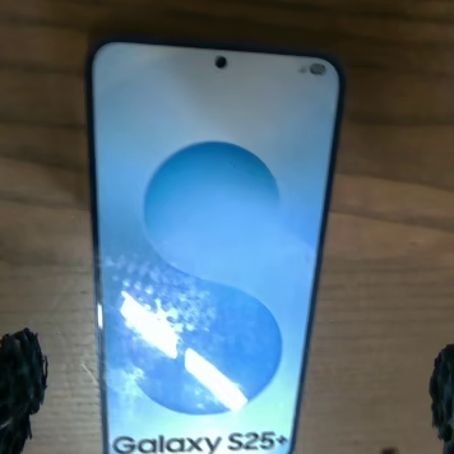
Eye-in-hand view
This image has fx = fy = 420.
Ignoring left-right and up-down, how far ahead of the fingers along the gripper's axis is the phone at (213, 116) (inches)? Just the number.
2.1
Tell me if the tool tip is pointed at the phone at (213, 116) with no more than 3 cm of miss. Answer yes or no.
No
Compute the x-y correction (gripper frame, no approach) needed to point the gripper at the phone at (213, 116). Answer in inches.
left: 0.2, up: 1.9
